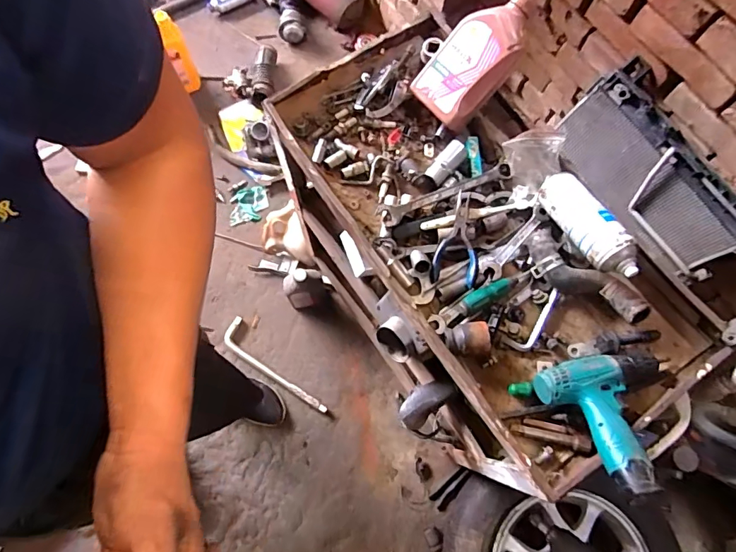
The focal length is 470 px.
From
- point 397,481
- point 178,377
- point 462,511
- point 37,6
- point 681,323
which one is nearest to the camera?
point 37,6

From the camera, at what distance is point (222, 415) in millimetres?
907

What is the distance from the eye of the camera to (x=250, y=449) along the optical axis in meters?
1.315

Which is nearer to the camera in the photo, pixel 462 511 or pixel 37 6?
pixel 37 6

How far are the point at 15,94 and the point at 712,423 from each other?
1.390 m

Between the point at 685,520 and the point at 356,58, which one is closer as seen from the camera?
the point at 356,58

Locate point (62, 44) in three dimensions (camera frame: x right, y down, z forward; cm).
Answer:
(-14.1, -10.7, 21.5)

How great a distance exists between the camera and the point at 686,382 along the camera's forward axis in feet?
2.107

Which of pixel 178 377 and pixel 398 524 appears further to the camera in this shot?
pixel 398 524

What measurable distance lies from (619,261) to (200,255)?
0.559 metres

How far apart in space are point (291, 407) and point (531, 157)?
94.7 cm

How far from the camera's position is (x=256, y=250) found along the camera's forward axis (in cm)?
149.9

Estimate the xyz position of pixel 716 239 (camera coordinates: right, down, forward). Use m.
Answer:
(0.687, -0.072, 0.917)

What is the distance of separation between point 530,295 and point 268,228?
943 millimetres

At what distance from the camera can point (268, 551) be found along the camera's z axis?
1.224 meters

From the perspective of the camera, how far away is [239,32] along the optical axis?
179.0cm

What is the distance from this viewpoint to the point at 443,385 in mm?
919

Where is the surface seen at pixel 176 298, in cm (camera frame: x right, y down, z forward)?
(-14.6, 1.8, 35.6)

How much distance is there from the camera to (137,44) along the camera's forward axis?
0.285 m

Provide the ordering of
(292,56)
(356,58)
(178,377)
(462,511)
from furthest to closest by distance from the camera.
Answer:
(292,56), (462,511), (356,58), (178,377)

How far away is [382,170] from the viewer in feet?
2.610

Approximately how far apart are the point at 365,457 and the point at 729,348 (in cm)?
92.7

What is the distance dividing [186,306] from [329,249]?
730 mm
